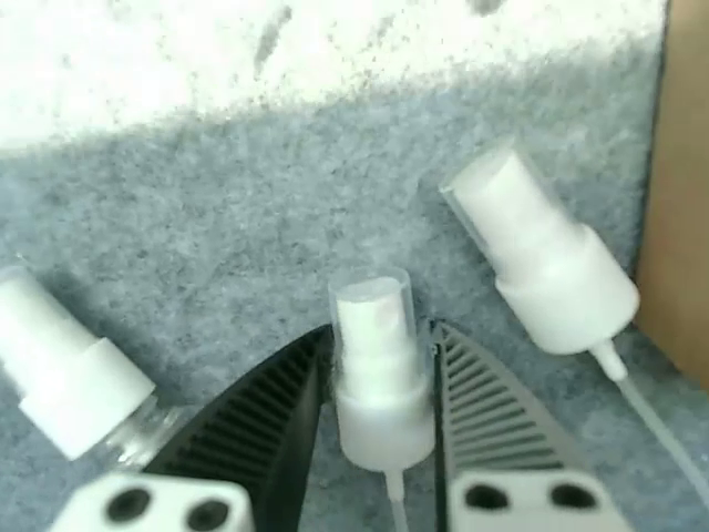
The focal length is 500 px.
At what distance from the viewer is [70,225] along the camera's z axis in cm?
13.0

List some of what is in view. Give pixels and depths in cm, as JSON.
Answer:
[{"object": "cardboard box", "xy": [681, 165], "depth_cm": 11.7}]

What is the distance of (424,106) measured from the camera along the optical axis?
0.394 ft

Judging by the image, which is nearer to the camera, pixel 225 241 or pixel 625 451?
pixel 225 241

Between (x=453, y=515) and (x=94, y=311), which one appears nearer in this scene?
(x=453, y=515)

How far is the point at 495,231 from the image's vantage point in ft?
0.386

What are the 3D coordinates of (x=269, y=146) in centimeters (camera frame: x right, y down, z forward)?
(-2.1, -2.9, 12.3)

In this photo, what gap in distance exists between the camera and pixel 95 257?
0.134 metres

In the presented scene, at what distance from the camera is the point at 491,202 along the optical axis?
114mm

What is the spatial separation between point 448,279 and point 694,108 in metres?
0.069

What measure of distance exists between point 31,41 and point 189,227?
0.054 metres

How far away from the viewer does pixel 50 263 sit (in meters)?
0.135

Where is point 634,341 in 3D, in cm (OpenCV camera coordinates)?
(8.0, 2.2, 14.4)

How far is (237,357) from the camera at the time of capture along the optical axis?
0.145 meters

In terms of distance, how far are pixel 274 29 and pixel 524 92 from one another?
6.0cm

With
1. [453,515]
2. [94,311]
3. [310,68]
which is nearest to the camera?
[453,515]

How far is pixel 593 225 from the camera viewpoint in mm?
132

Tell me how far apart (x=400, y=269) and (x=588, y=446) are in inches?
3.47
